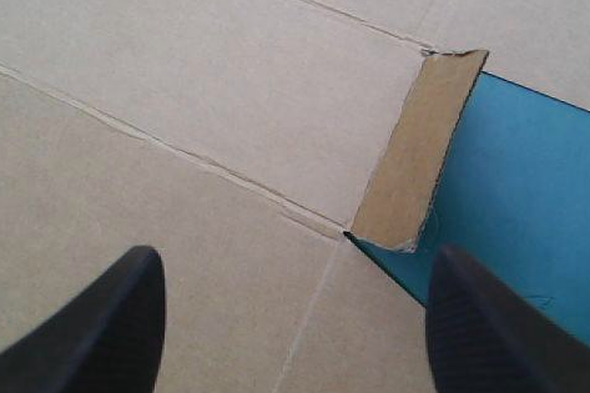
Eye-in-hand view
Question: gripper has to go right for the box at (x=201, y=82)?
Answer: No

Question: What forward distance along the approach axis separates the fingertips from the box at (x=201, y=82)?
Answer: 21.3 cm

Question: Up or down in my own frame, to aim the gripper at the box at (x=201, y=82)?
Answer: Down

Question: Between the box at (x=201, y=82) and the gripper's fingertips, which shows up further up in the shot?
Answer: The box at (x=201, y=82)

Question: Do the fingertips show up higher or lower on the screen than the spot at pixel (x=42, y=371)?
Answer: Higher

